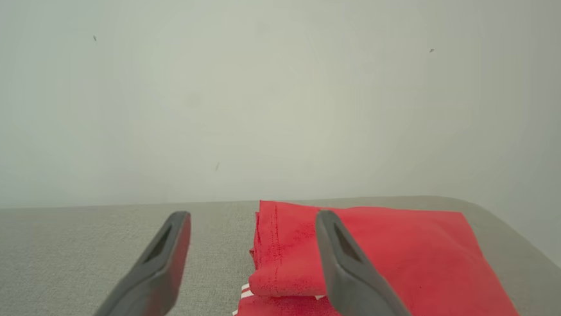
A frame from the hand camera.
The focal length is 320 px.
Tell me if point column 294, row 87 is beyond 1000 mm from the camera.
Nope
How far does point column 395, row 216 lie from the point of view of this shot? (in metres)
0.288 m
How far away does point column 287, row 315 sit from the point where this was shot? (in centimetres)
22.6 cm
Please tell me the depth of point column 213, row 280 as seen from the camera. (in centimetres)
29.7 cm
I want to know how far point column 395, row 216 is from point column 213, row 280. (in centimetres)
18.2 cm
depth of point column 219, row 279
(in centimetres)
30.0 cm
